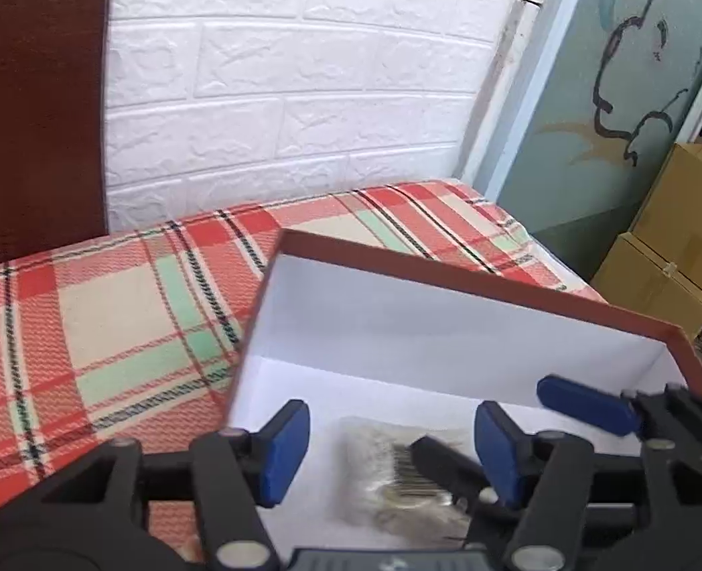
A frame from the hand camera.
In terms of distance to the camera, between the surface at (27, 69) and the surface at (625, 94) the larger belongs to the surface at (625, 94).
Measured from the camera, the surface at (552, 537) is 61 millimetres away.
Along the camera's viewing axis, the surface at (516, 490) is 91 millimetres out.
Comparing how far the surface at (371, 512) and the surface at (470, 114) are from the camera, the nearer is the surface at (371, 512).
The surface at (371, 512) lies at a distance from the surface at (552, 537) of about 197 millimetres.
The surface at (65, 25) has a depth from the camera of 273 millimetres.
